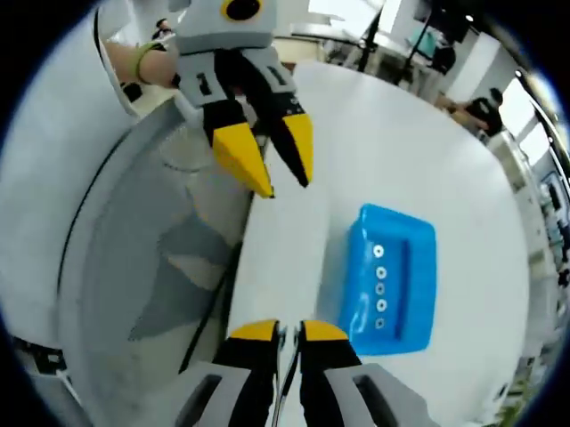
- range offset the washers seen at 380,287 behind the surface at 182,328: 1.3 inches.
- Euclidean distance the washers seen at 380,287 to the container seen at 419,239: 3.6 inches.
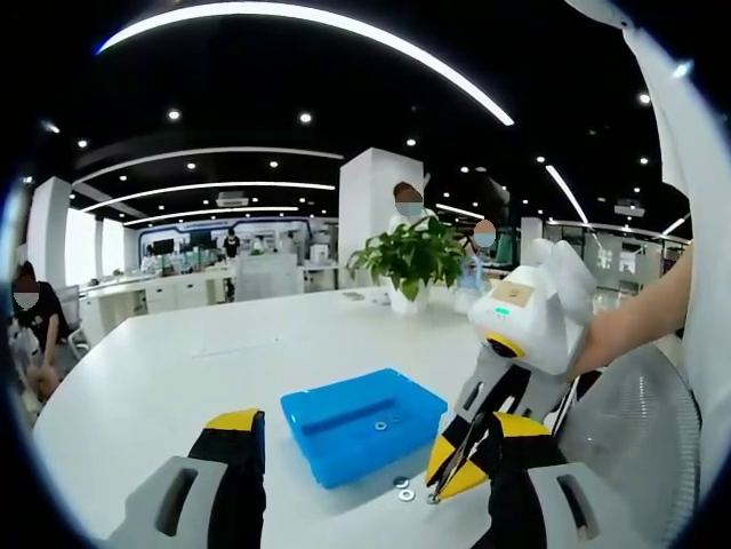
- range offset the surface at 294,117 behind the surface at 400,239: 56.3 inches.
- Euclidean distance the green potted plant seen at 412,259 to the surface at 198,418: 26.3 inches.
